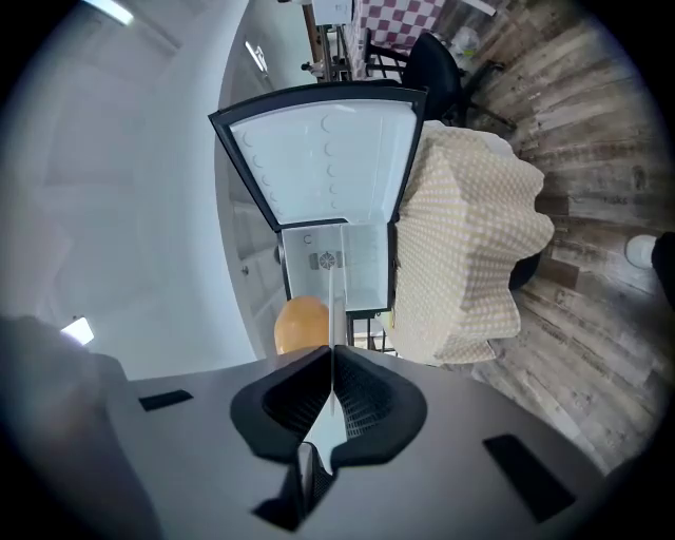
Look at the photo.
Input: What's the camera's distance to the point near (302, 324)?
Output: Approx. 134 mm
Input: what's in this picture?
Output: A fisheye gripper view of a room, with an open box that has a white interior and a dark-rimmed lid, next to cloth-covered tables.
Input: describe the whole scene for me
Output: The gripper's black fingers are at the bottom of a fisheye view that looks turned on its side. Past them is an open white-lined box with a dark-edged lid, plus a smooth orange-tan rounded object. Cloth-covered tables and a black chair stand on a wood-look floor, with white walls and ceiling lights on the other side.
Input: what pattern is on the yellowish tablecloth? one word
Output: Checkered
